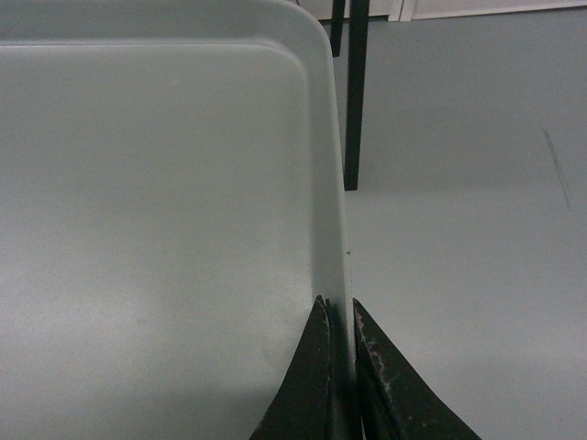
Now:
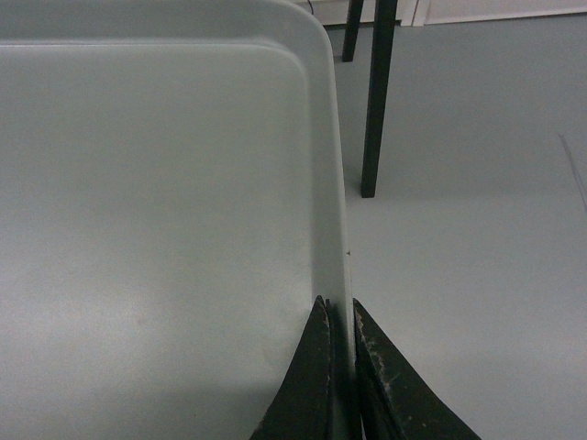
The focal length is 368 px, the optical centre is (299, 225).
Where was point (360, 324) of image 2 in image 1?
on the gripper
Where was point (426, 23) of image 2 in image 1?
[413, 18]
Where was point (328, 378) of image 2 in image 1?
on the gripper
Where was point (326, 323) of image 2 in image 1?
on the gripper
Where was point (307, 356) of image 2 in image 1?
on the gripper
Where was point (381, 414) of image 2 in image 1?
on the gripper
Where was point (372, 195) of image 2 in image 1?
[355, 188]
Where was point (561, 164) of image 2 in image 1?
[543, 158]
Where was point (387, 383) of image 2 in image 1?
on the gripper
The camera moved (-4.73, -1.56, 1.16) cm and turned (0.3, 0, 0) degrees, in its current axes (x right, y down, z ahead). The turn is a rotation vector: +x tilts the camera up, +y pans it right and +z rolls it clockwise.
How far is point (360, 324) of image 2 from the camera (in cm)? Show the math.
Match in image 1: it moves with the camera, so can't triangulate
Depth by eye ≈ 8.7 cm
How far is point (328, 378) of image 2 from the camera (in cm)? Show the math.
Match in image 1: it moves with the camera, so can't triangulate
Depth by eye ≈ 6.8 cm
